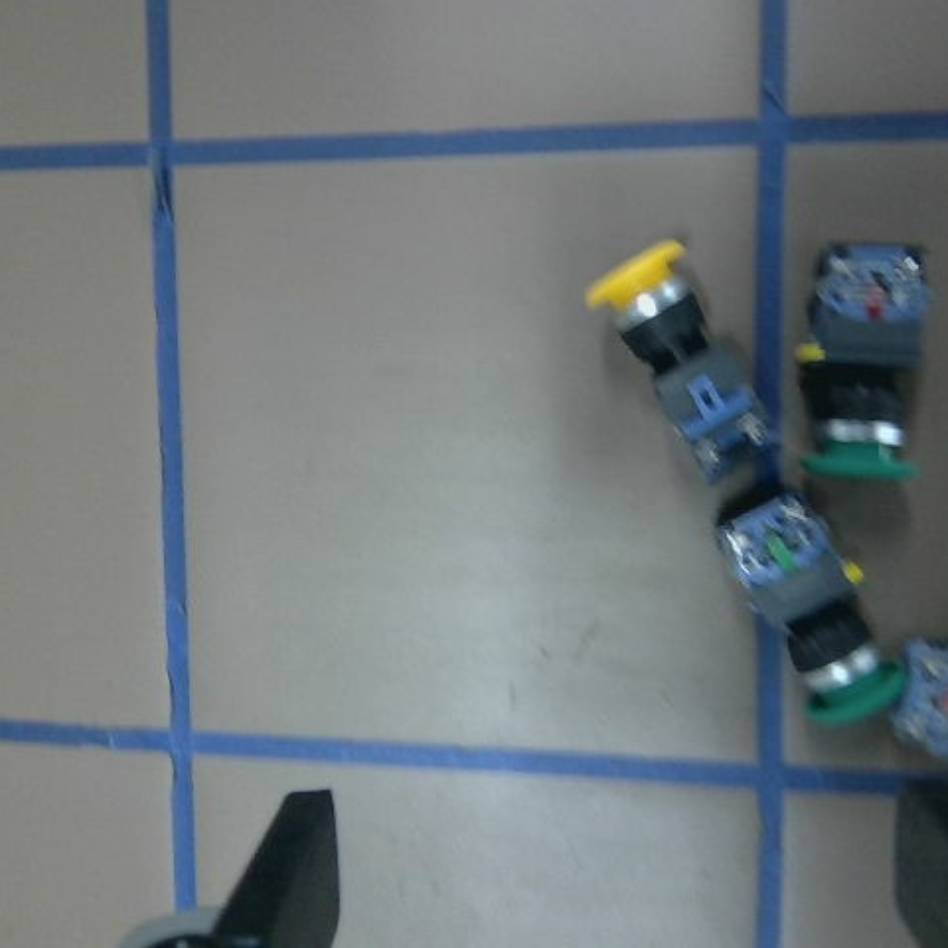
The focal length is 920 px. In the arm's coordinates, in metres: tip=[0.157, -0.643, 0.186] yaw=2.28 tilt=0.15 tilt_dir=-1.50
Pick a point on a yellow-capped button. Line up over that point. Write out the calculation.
Yellow-capped button: pixel (646, 271)
Where the gripper would land: (635, 611)
Gap right in the image ≈ 0.008 m
Gap up in the image ≈ 0.123 m
Image right, in the arm's axes = (cos(yaw), sin(yaw)) = (cos(2.28), sin(2.28)) = (-0.651, 0.759)
Image up, in the arm's axes = (-sin(yaw), cos(yaw)) = (-0.759, -0.651)
Move = gap right · image right + gap up · image up = 0.008 · (-0.651, 0.759) + 0.123 · (-0.759, -0.651) = (-0.099, -0.074) m
Target = tip + move = (0.157, -0.643) + (-0.099, -0.074) = (0.058, -0.717) m
Length of the move = √((-0.099)² + (-0.074)²) = 0.124 m
Already lined up (within 0.02 m)? 0.124 ≥ 0.02, so no
